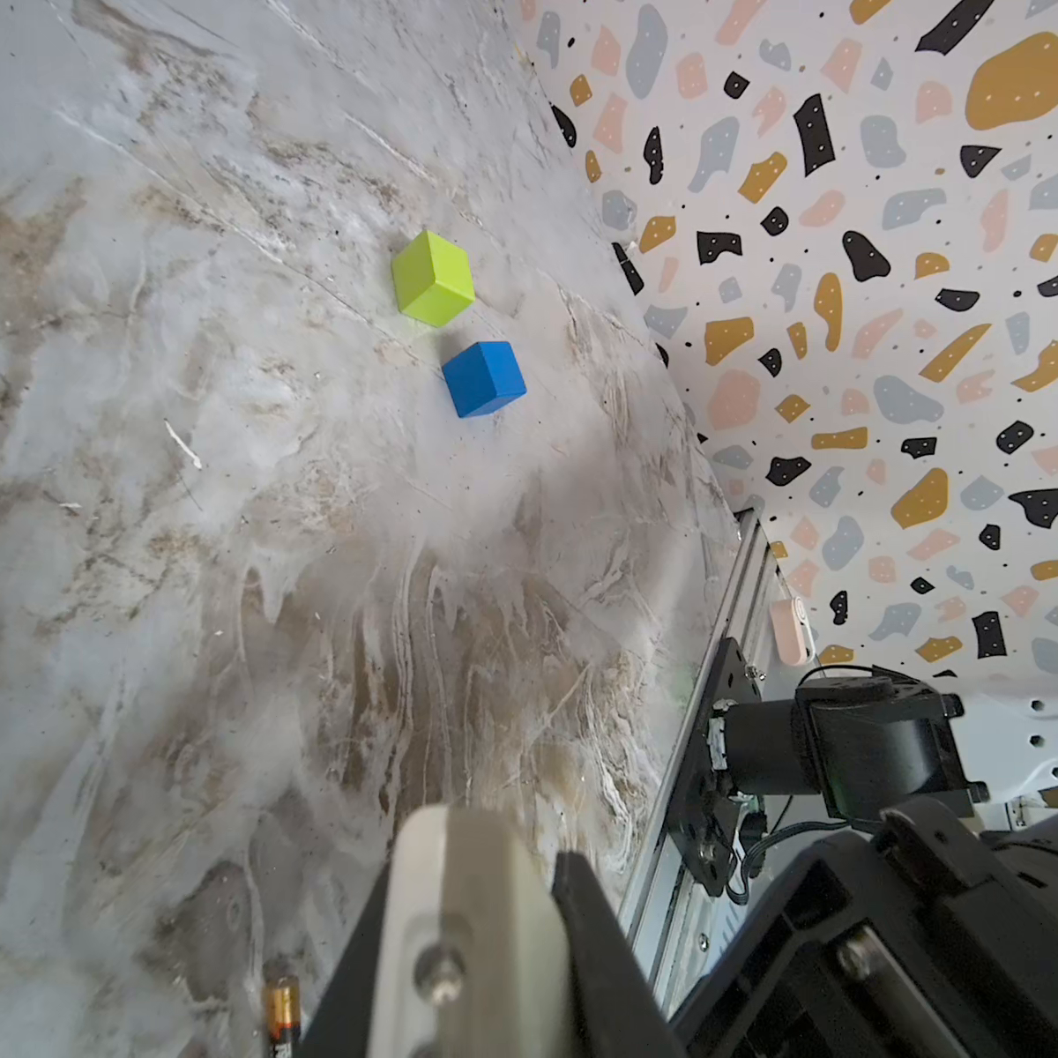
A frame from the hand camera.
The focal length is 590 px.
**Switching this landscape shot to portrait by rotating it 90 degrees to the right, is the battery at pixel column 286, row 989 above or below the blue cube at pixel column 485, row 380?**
Above.

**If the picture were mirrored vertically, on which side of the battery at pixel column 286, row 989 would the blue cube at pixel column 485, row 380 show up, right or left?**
Right.

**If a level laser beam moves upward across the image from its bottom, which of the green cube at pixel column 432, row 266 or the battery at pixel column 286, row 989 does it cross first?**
The battery.

